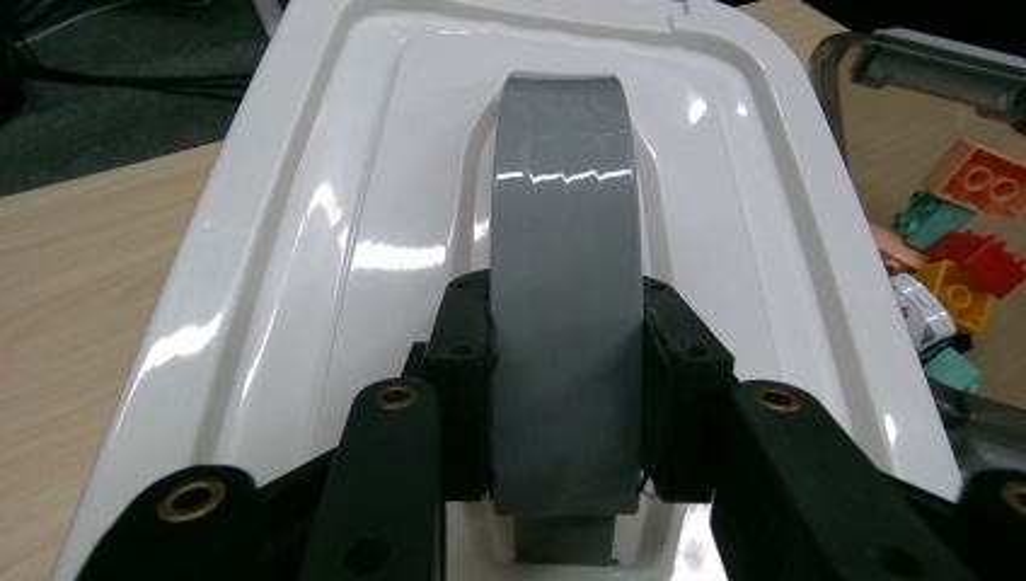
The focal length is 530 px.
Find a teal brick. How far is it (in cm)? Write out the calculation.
Pixel: (930, 216)
Opposite edges: (909, 198), (945, 234)
Apparent span = √((945 - 909)² + (234 - 198)²) = 51 px
Physical span ≈ 2.9 cm
Depth = focal length · physical span / apparent span = 530 · 2.9 / 51 = 30.1 cm
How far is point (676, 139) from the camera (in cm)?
19.8
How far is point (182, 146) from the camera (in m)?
1.260
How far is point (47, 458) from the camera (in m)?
0.244
